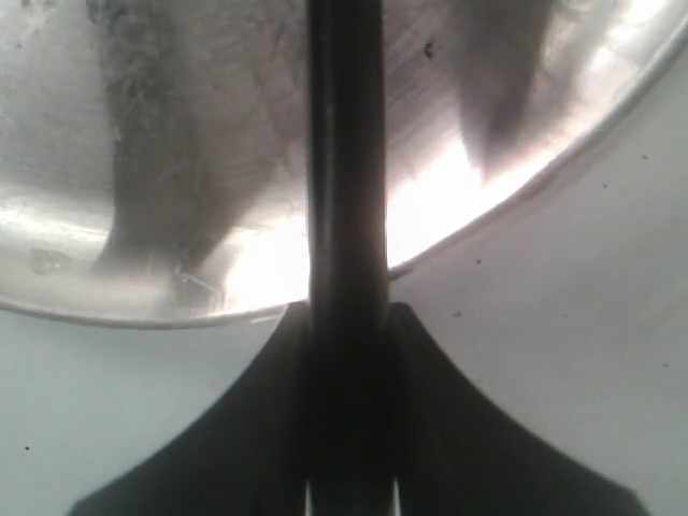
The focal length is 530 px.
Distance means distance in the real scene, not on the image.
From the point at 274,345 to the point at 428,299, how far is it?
59 millimetres

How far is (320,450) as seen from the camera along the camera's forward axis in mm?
106

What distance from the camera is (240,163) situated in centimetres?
14.0

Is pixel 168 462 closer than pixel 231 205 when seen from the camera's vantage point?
Yes

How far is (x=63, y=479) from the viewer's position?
0.566 feet

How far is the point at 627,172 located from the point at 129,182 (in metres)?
0.128

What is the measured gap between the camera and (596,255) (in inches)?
5.46

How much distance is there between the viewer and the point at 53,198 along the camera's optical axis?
0.143 m

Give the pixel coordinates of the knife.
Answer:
(346, 160)

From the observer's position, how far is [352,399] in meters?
0.105

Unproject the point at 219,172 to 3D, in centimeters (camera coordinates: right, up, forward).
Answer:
(-3.3, 1.6, 14.1)

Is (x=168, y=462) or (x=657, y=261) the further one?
(x=657, y=261)

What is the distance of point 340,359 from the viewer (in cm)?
10.5

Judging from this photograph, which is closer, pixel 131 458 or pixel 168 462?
pixel 168 462

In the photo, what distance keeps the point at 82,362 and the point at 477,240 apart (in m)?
0.121

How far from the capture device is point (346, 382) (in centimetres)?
10.5

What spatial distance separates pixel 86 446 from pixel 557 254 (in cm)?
15.3

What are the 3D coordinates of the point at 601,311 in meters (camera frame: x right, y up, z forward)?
(0.069, -0.021, 0.143)
